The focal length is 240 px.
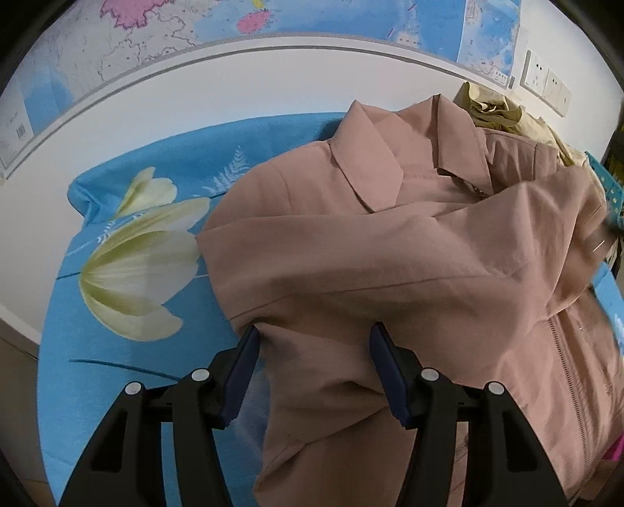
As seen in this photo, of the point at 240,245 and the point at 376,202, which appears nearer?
the point at 240,245

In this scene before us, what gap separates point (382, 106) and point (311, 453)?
38.0cm

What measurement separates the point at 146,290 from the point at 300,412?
0.153 metres

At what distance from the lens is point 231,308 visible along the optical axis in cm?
13.4

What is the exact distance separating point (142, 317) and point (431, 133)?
1.259ft

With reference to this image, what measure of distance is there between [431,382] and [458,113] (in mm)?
333

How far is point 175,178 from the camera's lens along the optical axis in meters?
0.266

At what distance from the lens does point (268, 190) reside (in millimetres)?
190

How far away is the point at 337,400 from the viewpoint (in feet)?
0.341

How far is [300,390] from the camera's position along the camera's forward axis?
10.8 cm

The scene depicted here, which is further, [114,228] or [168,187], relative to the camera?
[168,187]

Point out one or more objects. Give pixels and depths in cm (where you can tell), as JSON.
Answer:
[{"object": "large dusty-pink jacket", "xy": [390, 254]}, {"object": "blue flowered bed sheet", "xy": [116, 351], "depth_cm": 13.0}, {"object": "map", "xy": [351, 19]}]

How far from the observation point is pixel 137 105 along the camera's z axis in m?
0.186

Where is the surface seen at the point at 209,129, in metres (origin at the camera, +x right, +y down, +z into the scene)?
(-0.129, -0.174, 0.243)

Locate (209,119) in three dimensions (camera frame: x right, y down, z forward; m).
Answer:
(-0.129, -0.187, 0.239)

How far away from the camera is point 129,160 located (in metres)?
0.229

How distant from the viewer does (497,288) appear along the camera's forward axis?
0.104 metres

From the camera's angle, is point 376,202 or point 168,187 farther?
point 168,187
